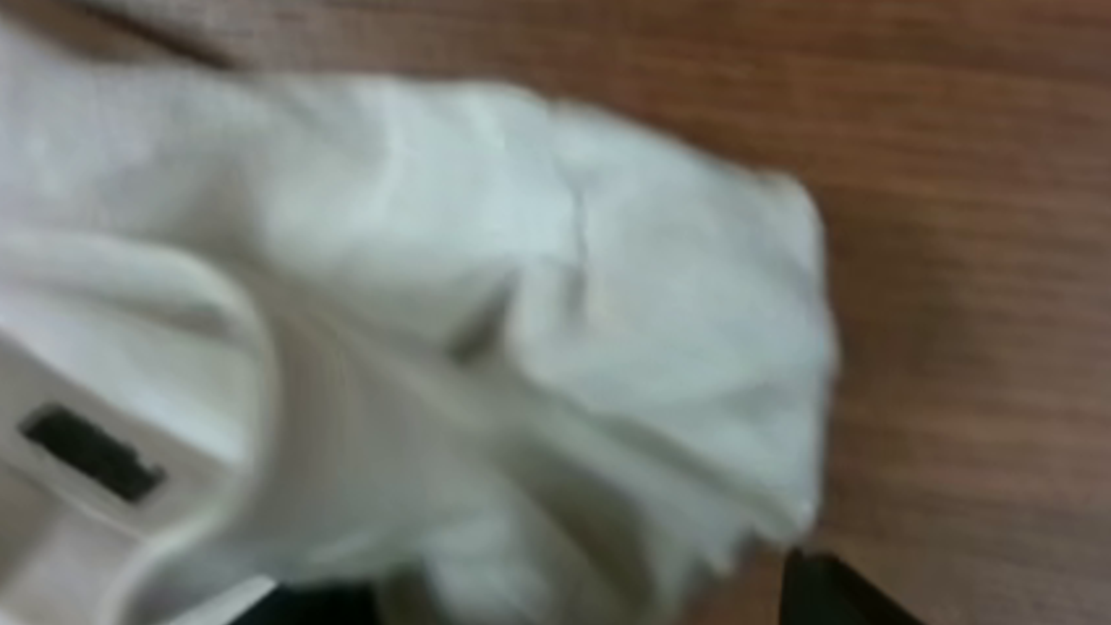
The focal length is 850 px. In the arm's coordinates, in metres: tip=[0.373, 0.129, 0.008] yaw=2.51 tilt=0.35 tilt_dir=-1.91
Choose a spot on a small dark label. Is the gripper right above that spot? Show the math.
Small dark label: at (95, 453)
Spot straight below the gripper: (581, 576)
Gap right in the image ≈ -0.057 m
Gap up in the image ≈ 0.013 m
Image right, in the arm's axes = (cos(yaw), sin(yaw)) = (cos(2.51), sin(2.51)) = (-0.807, 0.590)
Image up, in the arm's axes = (-sin(yaw), cos(yaw)) = (-0.590, -0.807)
Move = gap right * image right + gap up * image up = -0.057 * (-0.807, 0.590) + 0.013 * (-0.590, -0.807) = (0.038, -0.044) m
Goal = tip + move = (0.373, 0.129) + (0.038, -0.044) = (0.411, 0.085) m
Distance to move = sqrt(0.038^2 + (-0.044)^2) = 0.058 m
Lined up (within 0.02 m)? 0.058 >= 0.02, so no
